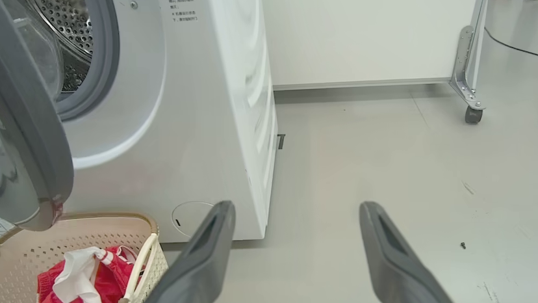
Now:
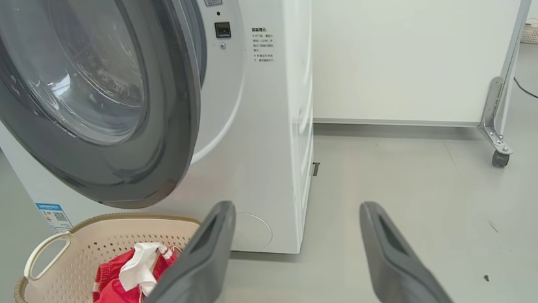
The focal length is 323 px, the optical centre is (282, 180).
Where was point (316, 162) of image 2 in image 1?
[280, 134]
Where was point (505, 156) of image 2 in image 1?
[478, 111]
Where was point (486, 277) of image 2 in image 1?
[463, 244]
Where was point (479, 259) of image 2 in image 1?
[455, 225]
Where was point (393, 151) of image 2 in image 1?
[362, 115]
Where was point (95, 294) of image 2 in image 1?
out of view
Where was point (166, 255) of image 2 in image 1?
[106, 260]
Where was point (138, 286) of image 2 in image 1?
[78, 298]
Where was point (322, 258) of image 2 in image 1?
[290, 239]
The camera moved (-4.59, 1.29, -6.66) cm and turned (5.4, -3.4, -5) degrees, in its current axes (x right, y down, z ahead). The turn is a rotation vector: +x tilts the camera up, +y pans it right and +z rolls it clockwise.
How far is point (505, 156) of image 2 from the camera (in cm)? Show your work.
Match in image 1: (478, 111)
Lens distortion: small
Without the rotation = (478, 111) rotated by (-5.4, 3.4, 5) degrees = (507, 159)
Disparity in y = 159 - 156 = 3 px, too small to triangulate
Estimated depth ≈ 93.4 cm
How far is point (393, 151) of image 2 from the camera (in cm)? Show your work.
Match in image 1: (362, 115)
Lens distortion: small
Without the rotation = (362, 115) rotated by (-5.4, 3.4, 5) degrees = (386, 153)
Disparity in x = 386 - 393 = -7 px, too small to triangulate
Estimated depth ≈ 107.9 cm
